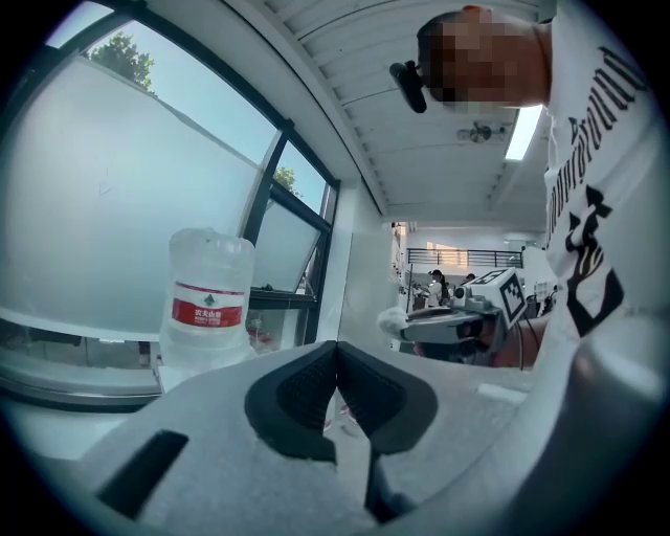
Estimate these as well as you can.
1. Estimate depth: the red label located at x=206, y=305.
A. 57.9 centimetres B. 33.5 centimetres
B.
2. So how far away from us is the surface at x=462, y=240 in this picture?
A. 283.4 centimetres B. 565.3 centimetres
B.
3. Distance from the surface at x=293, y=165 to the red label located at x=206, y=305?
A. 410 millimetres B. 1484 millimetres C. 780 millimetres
B.
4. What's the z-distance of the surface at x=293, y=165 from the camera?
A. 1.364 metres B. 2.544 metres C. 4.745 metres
A.
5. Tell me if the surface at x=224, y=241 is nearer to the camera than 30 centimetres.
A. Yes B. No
B.
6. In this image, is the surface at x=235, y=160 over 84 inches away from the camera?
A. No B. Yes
A.
